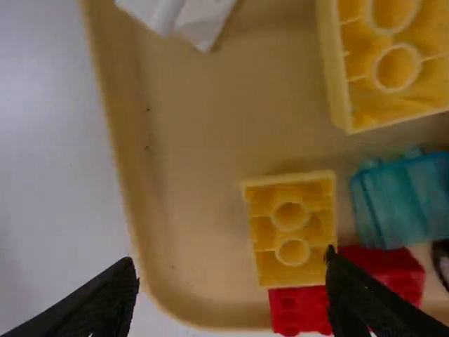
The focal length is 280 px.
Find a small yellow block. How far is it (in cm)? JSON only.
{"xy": [294, 232], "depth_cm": 10.5}
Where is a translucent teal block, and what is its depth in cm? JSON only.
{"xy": [400, 200], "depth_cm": 10.5}
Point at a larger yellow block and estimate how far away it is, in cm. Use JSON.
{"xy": [393, 67], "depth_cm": 8.1}
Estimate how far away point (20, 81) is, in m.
0.113
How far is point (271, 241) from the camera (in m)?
0.106
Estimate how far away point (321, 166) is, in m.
0.115
